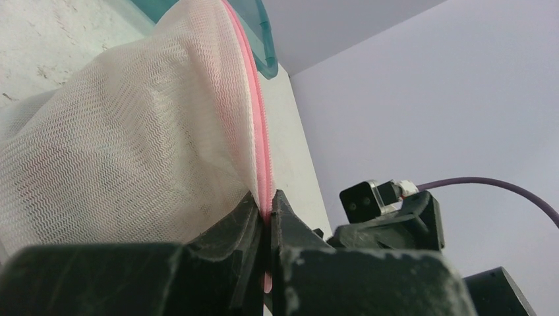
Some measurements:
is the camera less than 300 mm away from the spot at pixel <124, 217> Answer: yep
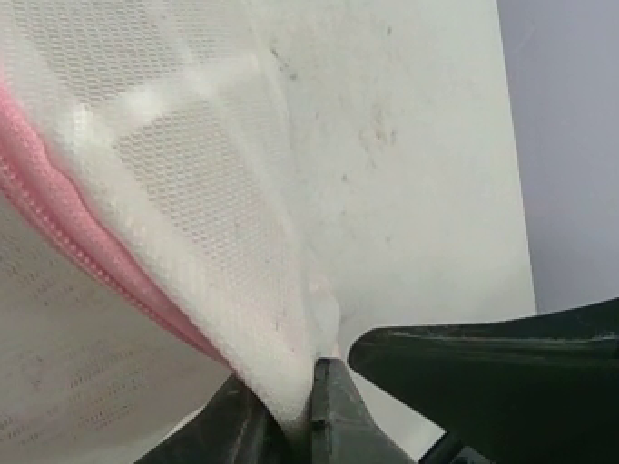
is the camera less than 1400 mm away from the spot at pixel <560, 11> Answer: yep
